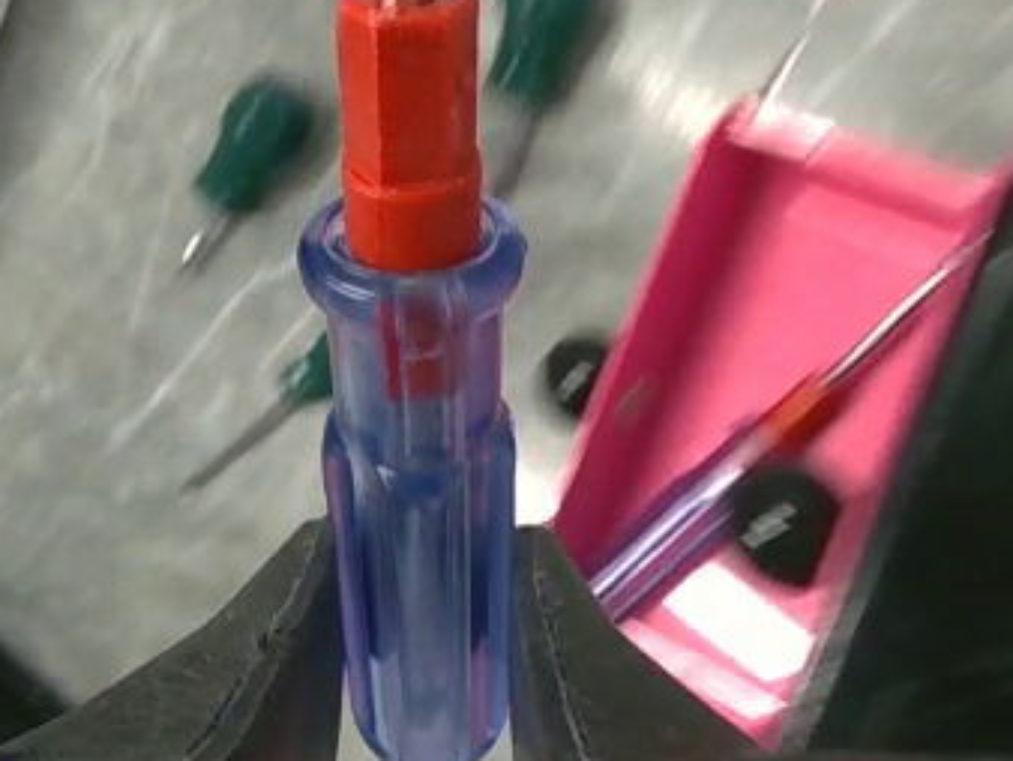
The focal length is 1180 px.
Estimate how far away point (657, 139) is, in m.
0.424
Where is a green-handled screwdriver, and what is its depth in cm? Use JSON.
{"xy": [271, 115], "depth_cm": 46.0}
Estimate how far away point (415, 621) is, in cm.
13.3
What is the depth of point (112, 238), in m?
0.533
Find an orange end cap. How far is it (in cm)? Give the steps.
Position in the image: (409, 52)
Opposite edges: (344, 125), (476, 123)
Span in the image = sqrt((476 - 344)^2 + (125 - 123)^2) = 132 px
Actual span ≈ 1.1 cm
Depth = focal length * actual span / span in the image = 1180 * 1.1 / 132 = 9.8 cm
